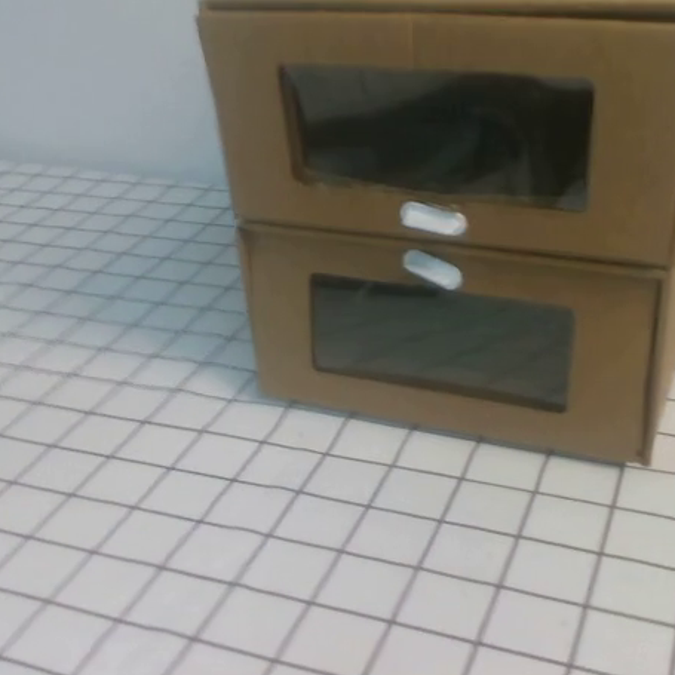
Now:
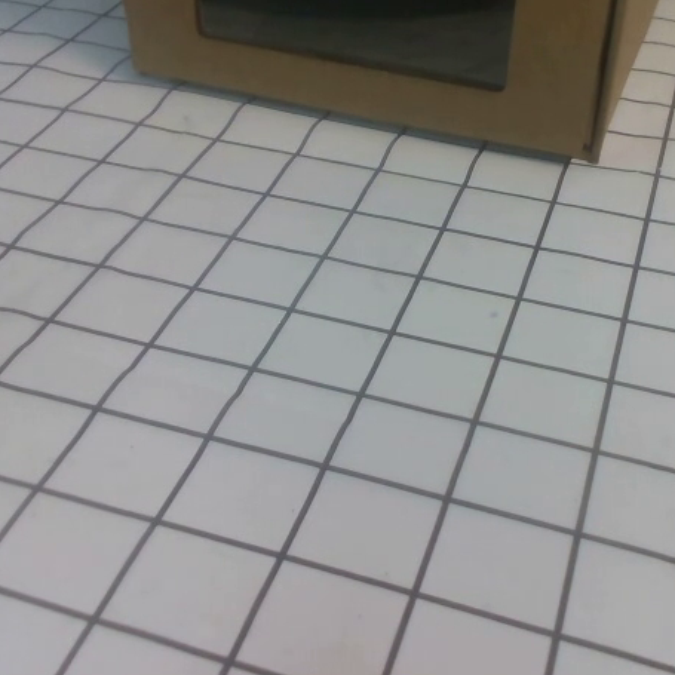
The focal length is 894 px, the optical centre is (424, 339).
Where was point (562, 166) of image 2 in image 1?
[619, 470]
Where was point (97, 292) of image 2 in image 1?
[231, 610]
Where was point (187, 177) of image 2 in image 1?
[303, 492]
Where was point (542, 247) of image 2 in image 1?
[604, 552]
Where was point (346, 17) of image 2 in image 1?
[430, 355]
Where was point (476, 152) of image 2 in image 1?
[544, 457]
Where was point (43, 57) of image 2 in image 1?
[183, 380]
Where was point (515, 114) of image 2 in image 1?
[574, 429]
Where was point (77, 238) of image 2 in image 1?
[216, 556]
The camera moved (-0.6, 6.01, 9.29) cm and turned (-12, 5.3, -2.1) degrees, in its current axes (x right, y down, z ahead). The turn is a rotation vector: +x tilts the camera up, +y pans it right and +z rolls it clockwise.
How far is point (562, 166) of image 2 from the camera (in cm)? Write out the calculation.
Match in image 1: (619, 470)
Lens distortion: small
Corrected for the turn = (619, 470) rotated by (12, -5.3, 2.1) degrees = (531, 286)
Disparity in y = 286 − 166 = 120 px
Pixels from centre = 286 − 339 = -53 px
Depth = (focal length × move down − pixels from centre × move ahead) / disparity = (894 × 6.01 − (-53) × 9.29) / 120 = (5372.94 − (-492.37)) / 120 = 5865.31 / 120 = 48.9 cm
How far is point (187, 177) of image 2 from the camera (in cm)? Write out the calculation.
Match in image 1: (303, 492)
Lens distortion: small
Corrected for the turn = (303, 492) rotated by (12, -5.3, 2.1) degrees = (217, 298)
Disparity in y = 298 − 177 = 121 px
Pixels from centre = 298 − 339 = -41 px
Depth = (focal length × move down − pixels from centre × move ahead) / disparity = (894 × 6.01 − (-41) × 9.29) / 121 = (5372.94 − (-380.89)) / 121 = 5753.83 / 121 = 47.6 cm
